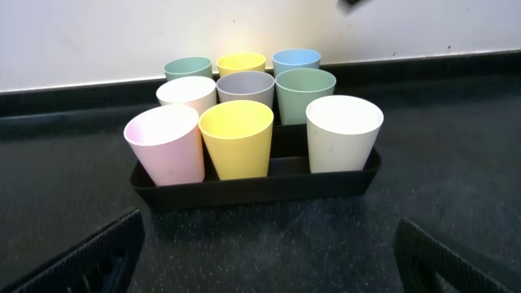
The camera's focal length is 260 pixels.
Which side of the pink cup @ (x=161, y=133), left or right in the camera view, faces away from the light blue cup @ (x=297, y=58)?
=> Left
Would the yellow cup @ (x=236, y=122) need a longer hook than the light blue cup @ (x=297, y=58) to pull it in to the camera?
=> No
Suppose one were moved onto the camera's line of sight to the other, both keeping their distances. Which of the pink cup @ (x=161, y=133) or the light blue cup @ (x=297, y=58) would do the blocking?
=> The pink cup
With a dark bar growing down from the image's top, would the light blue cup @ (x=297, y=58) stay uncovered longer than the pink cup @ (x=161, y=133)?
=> No
